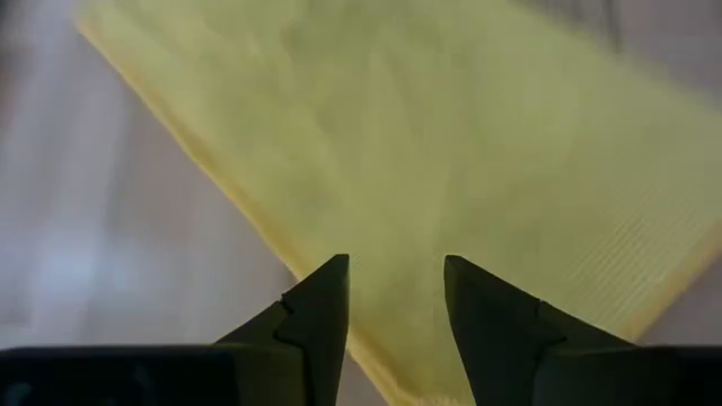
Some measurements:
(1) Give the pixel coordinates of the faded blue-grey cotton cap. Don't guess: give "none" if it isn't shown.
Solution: none
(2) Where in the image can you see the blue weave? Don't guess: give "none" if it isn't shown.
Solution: none
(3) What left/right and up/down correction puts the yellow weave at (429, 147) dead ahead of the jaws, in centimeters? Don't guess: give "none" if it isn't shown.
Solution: 1.7 cm right, 2.7 cm up
